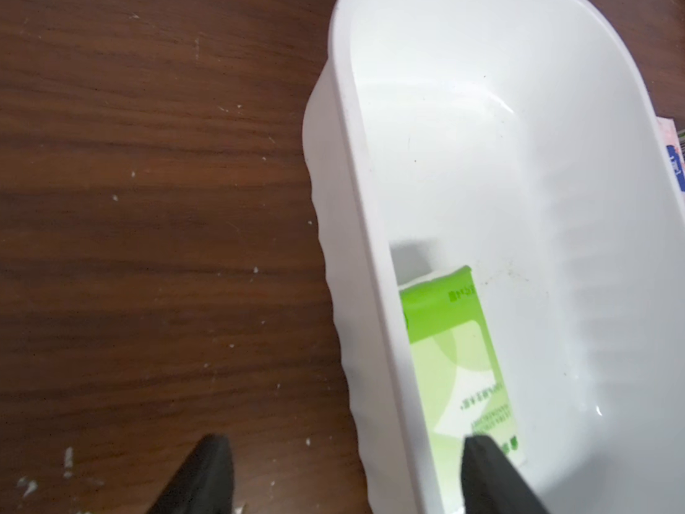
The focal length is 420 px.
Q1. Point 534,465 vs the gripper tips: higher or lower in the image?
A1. lower

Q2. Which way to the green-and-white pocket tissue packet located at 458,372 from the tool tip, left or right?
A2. right

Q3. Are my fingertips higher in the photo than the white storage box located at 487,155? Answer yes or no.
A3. no

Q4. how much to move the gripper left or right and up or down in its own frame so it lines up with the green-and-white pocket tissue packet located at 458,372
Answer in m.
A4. right: 0.037, down: 0.034

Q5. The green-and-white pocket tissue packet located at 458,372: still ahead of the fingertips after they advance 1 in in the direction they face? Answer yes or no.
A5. yes

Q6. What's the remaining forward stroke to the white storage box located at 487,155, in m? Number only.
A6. 0.156

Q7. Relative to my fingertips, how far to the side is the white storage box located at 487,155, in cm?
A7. right: 7.2

